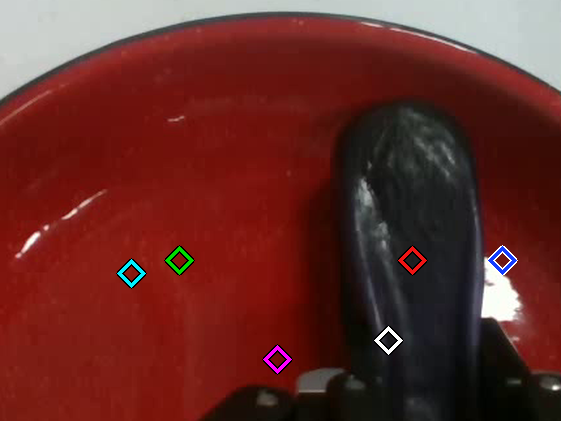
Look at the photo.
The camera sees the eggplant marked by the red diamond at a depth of 193 millimeters.
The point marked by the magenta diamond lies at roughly 227 millimeters from the camera.
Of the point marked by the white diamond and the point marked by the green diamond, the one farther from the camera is the point marked by the green diamond.
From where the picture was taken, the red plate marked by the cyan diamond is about 240 millimeters away.
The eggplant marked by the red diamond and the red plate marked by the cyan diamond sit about 91 millimeters from each other.
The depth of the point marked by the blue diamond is 234 millimeters.
